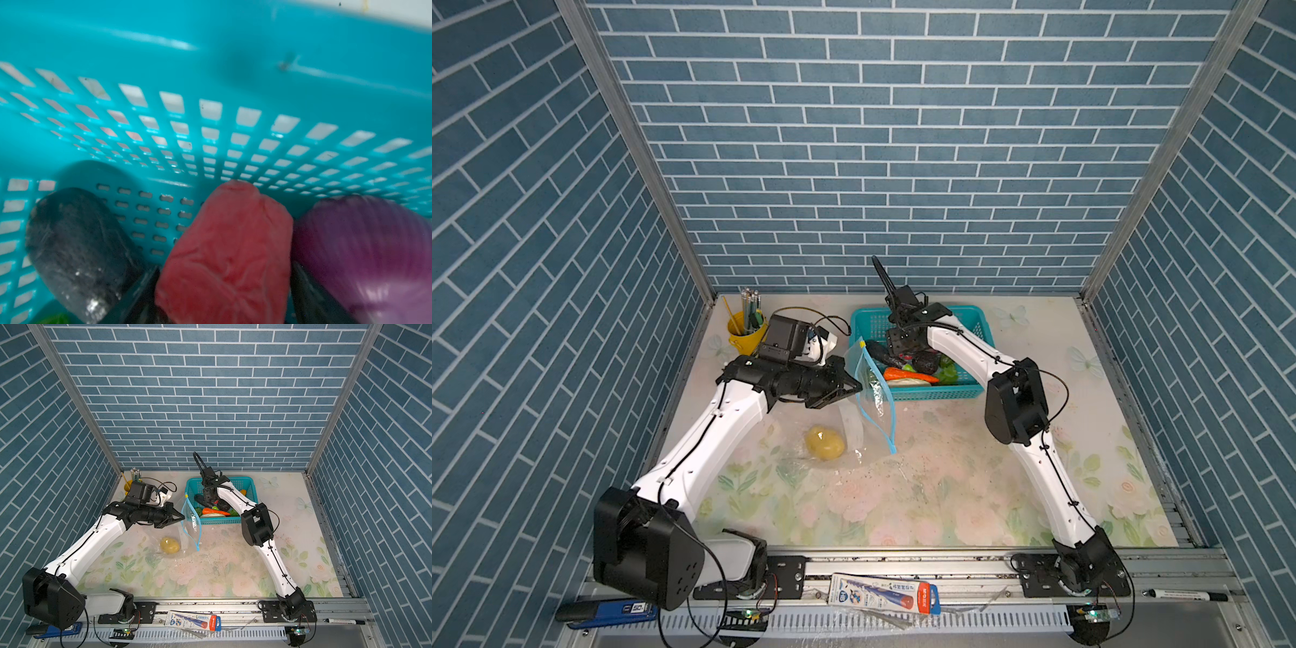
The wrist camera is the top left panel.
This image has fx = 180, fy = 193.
<question>For the next grasp on the purple onion near 374,252, shift left or shift right?</question>
<answer>Right</answer>
<question>Which way, and how far, should the hand shift sideways to be centered on the dark eggplant near 77,246?</question>
<answer>0.073 m left</answer>
<question>how much sideways and how much vertical for the gripper to target the red pepper near 228,224</question>
<answer>0.004 m right / 0.028 m up</answer>
<question>How far should I advance the hand so its fingertips are level with the dark eggplant near 77,246?</question>
<answer>~0.005 m</answer>
